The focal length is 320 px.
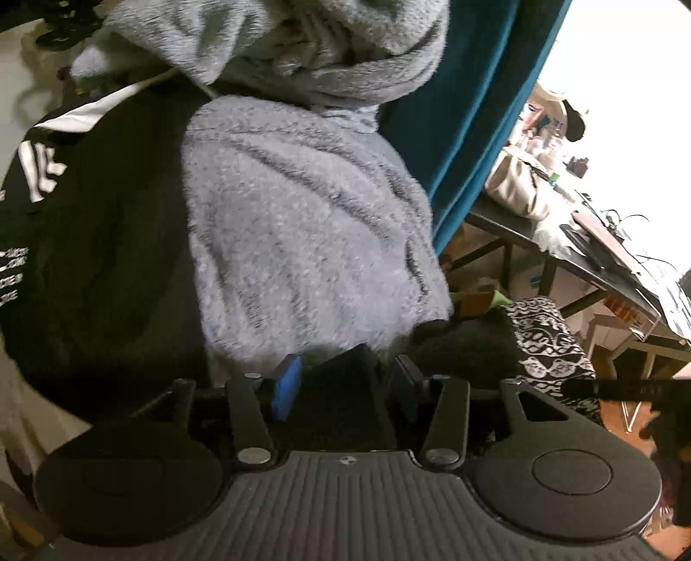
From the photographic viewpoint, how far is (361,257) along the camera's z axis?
0.25 m

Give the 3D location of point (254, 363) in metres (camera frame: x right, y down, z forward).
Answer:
(-0.059, 0.049, 0.191)

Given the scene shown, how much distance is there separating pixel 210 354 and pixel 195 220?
0.274ft

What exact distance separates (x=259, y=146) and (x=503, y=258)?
3.813 ft

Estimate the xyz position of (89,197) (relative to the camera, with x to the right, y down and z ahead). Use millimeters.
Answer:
(-174, -58, 158)

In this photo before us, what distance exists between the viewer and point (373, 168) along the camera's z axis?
0.28 metres

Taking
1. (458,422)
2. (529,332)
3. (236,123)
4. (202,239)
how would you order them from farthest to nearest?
(529,332) → (236,123) → (202,239) → (458,422)

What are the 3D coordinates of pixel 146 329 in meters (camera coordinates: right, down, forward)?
(-0.112, 0.025, 0.153)

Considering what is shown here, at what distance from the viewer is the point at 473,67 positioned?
0.28 meters

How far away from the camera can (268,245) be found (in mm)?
197

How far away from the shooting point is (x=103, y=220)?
0.516 feet

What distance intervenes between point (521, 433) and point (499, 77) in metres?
0.38

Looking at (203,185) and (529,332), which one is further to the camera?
(529,332)

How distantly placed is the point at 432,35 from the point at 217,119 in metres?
0.18

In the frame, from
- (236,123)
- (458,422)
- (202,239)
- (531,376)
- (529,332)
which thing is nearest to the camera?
(458,422)

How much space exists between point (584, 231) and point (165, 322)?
2.981 ft

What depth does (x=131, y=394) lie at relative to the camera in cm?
13.9

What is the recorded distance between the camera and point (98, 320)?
141mm

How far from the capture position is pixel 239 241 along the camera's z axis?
7.50 inches

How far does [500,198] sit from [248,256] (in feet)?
1.78

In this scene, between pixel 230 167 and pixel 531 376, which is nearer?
pixel 230 167

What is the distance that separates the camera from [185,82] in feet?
0.75

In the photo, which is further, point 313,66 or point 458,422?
point 313,66
